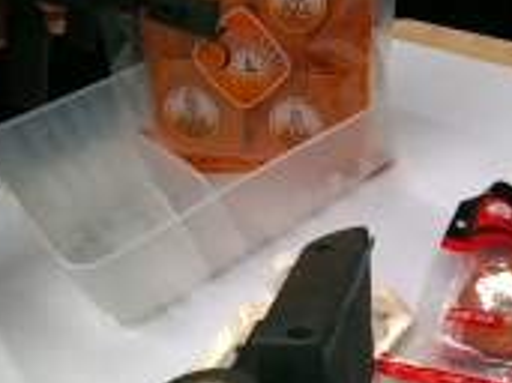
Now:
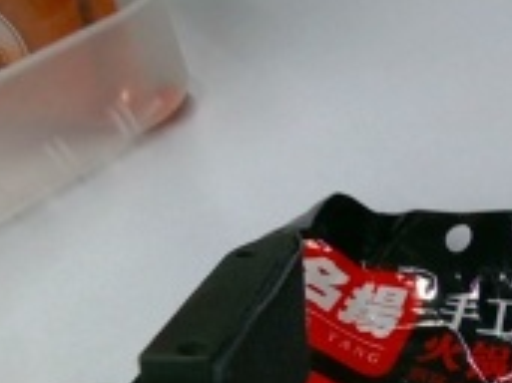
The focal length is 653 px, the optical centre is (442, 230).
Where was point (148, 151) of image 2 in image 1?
[372, 183]
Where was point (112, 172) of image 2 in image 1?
[357, 193]
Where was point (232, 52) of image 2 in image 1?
[408, 135]
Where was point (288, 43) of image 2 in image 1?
[441, 128]
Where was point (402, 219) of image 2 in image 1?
out of view
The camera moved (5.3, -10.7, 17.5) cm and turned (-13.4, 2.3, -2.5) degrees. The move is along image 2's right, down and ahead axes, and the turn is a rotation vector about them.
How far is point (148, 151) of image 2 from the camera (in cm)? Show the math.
Match in image 1: (372, 183)
Lens distortion: small
Corrected for the turn = (372, 183) rotated by (13.4, -2.3, 2.5) degrees = (347, 19)
Parallax in x = 347 - 148 = 199 px
Pixels from centre = 347 - 442 = -95 px
Depth = (focal length · move right - pixels from centre · move ahead) / parallax = (653 · 5.3 - (-95) · 17.5) / 199 = (3460.9 - (-1662.5)) / 199 = 5123.4 / 199 = 25.7 cm
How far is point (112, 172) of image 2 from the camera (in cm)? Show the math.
Match in image 1: (357, 193)
Lens distortion: small
Corrected for the turn = (357, 193) rotated by (13.4, -2.3, 2.5) degrees = (331, 30)
Parallax in x = 331 - 112 = 219 px
Pixels from centre = 331 - 442 = -111 px
Depth = (focal length · move right - pixels from centre · move ahead) / parallax = (653 · 5.3 - (-111) · 17.5) / 219 = (3460.9 - (-1942.5)) / 219 = 5403.4 / 219 = 24.7 cm
